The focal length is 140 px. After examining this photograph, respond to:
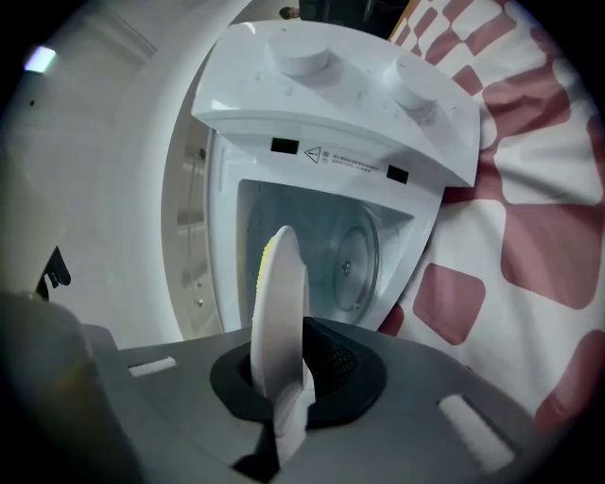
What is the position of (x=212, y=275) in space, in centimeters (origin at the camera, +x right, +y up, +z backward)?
(-11.2, -3.6, -16.0)

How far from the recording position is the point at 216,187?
0.118 meters

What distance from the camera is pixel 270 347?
6.7 cm

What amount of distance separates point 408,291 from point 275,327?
0.185m

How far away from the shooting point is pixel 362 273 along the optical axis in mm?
219

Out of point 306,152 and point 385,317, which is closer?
point 306,152

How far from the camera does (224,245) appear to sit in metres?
0.144

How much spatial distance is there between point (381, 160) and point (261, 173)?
0.100 meters

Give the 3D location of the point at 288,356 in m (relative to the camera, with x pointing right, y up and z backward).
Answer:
(-0.008, -0.070, -0.077)

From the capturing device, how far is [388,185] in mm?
109

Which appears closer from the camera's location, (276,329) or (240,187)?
(276,329)

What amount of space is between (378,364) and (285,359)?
0.054 meters

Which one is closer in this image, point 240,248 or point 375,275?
point 240,248

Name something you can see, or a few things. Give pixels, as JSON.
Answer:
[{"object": "plate", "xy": [282, 302]}]

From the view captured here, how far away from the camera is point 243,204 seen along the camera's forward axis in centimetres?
13.8

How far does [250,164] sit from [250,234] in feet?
0.286

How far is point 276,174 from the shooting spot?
11.3 cm

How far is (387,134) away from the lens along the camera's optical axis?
0.237 feet
